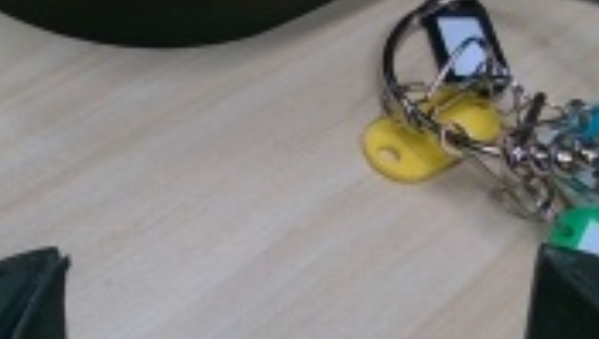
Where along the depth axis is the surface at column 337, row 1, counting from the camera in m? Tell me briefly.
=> Around 0.250 meters.
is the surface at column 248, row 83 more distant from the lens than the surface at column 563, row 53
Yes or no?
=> no
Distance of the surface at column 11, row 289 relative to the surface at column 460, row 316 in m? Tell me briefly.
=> 0.125 meters
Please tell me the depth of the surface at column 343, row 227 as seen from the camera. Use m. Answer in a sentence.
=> It's about 0.191 meters away.
